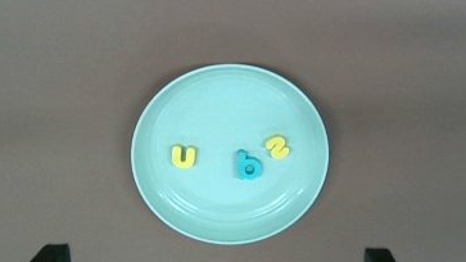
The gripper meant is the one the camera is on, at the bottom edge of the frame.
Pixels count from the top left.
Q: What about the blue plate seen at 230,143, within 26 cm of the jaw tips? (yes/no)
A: No
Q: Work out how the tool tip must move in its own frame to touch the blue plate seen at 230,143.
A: Left: 1.1 cm; down: 4.9 cm; forward: 34.9 cm
